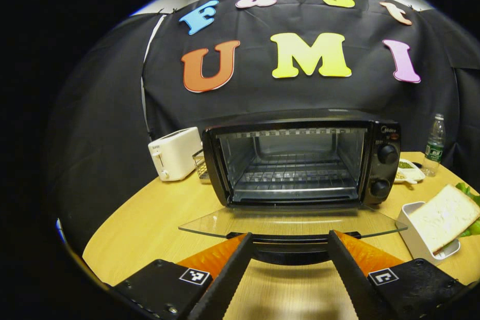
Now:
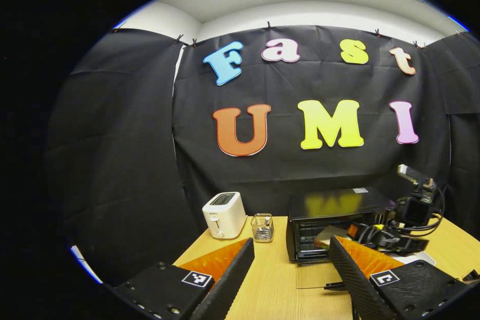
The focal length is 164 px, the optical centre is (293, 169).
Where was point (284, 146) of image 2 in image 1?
[254, 76]
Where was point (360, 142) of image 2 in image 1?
[347, 72]
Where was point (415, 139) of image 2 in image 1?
[416, 79]
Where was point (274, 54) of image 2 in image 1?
[248, 2]
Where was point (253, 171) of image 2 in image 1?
[216, 107]
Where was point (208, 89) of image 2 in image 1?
[180, 40]
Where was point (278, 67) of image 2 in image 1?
[252, 11]
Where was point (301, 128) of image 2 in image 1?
[273, 57]
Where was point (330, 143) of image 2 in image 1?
[309, 71]
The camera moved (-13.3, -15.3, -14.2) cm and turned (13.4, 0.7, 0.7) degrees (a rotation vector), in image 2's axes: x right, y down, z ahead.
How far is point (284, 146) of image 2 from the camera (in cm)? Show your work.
Match in image 1: (254, 76)
Lens distortion: too large to triangulate
Estimated depth ~ 76.5 cm
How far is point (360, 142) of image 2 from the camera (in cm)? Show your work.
Match in image 1: (347, 72)
Lens distortion: too large to triangulate
Estimated depth ~ 76.6 cm
